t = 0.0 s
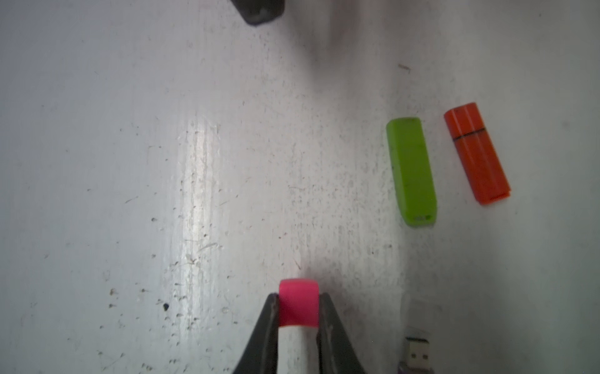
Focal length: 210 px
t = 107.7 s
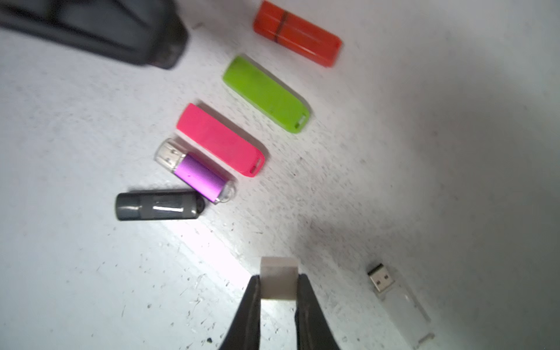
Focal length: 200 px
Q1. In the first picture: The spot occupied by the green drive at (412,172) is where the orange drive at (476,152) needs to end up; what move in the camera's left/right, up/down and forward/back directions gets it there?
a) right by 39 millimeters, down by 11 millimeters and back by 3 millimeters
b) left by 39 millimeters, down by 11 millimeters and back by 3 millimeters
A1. b)

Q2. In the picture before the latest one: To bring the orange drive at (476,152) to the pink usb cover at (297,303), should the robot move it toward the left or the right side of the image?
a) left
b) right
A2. a)

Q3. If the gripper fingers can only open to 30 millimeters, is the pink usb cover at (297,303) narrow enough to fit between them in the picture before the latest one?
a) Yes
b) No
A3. a)

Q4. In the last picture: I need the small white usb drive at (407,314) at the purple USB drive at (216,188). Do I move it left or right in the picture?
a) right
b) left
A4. b)

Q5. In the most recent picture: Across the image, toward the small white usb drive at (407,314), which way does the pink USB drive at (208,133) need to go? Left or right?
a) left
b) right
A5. b)

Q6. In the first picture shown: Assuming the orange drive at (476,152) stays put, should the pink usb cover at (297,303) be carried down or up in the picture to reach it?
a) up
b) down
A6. a)

